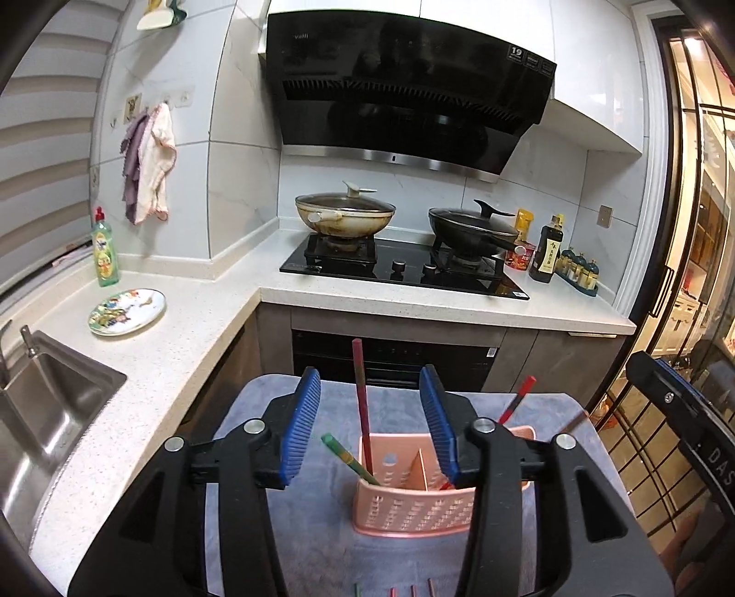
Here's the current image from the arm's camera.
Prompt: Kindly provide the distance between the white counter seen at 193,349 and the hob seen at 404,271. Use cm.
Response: Just about 62.7 cm.

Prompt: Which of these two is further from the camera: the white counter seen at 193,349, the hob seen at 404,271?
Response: The hob.

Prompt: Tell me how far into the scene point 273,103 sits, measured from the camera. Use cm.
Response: Looks like 80.5 cm.

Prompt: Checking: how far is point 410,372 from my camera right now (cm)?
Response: 79.3 cm from the camera.

